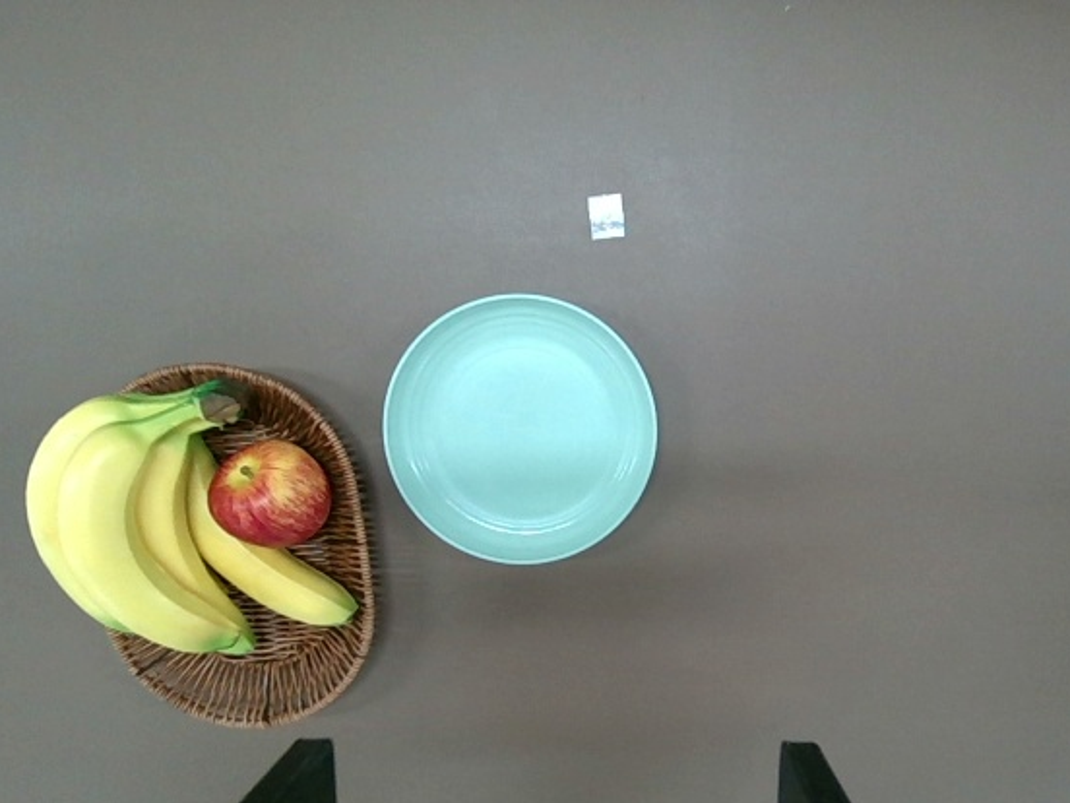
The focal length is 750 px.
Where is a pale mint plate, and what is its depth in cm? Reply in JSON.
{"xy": [520, 429], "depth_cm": 56.5}
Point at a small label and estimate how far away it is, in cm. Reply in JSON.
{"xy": [605, 216], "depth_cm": 53.9}
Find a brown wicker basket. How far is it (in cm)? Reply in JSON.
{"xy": [274, 679], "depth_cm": 59.3}
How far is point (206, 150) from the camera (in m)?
0.530
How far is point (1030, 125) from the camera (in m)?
0.529
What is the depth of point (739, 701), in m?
0.615
